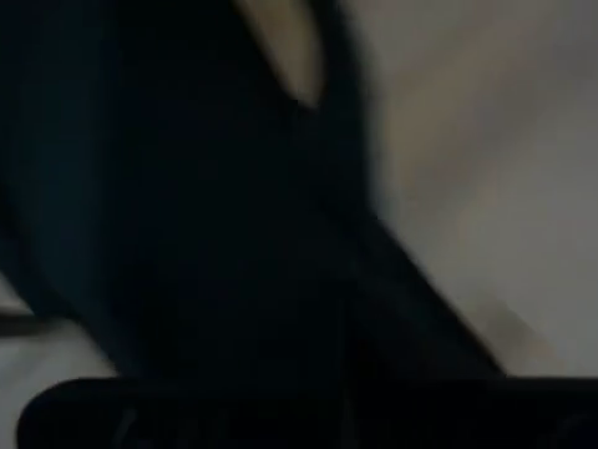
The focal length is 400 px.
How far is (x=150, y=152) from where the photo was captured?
5.44 inches

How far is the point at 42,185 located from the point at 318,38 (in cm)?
11.2

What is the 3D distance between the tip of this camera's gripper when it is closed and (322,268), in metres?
0.021

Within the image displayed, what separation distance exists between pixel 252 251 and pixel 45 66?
98mm

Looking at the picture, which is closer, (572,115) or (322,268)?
(322,268)

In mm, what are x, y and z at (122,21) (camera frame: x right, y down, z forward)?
(-63, -73, 145)

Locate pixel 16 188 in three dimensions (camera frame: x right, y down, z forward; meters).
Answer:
(-0.094, -0.012, 0.133)

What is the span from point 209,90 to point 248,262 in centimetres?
6.4

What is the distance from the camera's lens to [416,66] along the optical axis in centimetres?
15.6

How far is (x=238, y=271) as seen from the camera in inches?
5.16

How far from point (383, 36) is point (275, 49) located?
0.043 metres

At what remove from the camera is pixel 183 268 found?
0.431ft

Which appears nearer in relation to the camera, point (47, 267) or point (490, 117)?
point (47, 267)

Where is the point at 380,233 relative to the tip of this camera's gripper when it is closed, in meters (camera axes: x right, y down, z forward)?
(0.017, -0.017, 0.026)

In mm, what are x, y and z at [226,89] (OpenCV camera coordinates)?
(-26, -49, 146)

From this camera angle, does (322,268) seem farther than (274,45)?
No

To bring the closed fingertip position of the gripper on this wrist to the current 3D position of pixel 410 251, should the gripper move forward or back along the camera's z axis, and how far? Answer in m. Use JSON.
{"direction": "forward", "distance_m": 0.031}

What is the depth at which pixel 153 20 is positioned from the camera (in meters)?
0.149

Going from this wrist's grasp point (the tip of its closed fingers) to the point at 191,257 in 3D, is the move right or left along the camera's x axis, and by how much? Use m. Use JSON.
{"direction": "left", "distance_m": 0.046}

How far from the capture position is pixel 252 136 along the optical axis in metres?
0.142

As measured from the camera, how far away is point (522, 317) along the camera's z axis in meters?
0.135

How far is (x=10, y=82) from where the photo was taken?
140 mm

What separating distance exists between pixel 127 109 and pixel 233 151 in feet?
0.132

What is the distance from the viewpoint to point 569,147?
0.148m

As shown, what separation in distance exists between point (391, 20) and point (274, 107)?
6.2 cm
